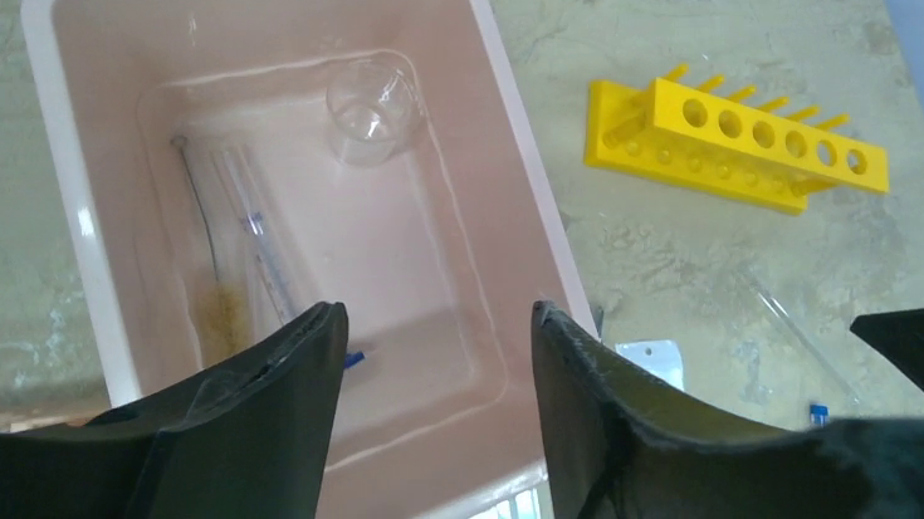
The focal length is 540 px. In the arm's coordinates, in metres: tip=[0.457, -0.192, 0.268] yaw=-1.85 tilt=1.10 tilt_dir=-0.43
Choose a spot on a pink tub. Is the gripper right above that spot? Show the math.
Pink tub: at (189, 38)
Spot straight below the gripper: (348, 340)
Error right in the picture: about -0.106 m
Error up in the picture: about 0.160 m
Picture right, in the arm's axes = (cos(yaw), sin(yaw)) = (cos(-1.85), sin(-1.85)) = (-0.276, -0.961)
Picture up, in the arm's axes = (-sin(yaw), cos(yaw)) = (0.961, -0.276)
Move = error right * picture right + error up * picture up = -0.106 * (-0.276, -0.961) + 0.160 * (0.961, -0.276) = (0.183, 0.058) m
New position = tip + move = (0.457, -0.192) + (0.183, 0.058) = (0.640, -0.134) m
Distance to move = sqrt(0.183^2 + 0.058^2) = 0.192 m
Lined up (within 0.02 m)? 0.192 >= 0.02, so no
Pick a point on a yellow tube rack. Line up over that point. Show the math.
Yellow tube rack: at (674, 135)
Spot straight below the gripper: (348, 340)
Error right in the picture: about 0.211 m
Error up in the picture: about 0.143 m
Picture right, in the arm's axes = (cos(yaw), sin(yaw)) = (cos(-1.85), sin(-1.85)) = (-0.276, -0.961)
Picture up, in the arm's axes = (-sin(yaw), cos(yaw)) = (0.961, -0.276)
Move = error right * picture right + error up * picture up = 0.211 * (-0.276, -0.961) + 0.143 * (0.961, -0.276) = (0.079, -0.242) m
New position = tip + move = (0.457, -0.192) + (0.079, -0.242) = (0.536, -0.434) m
Distance to move = sqrt(0.079^2 + (-0.242)^2) = 0.255 m
Lined up already (within 0.02 m)? 0.255 >= 0.02, so no
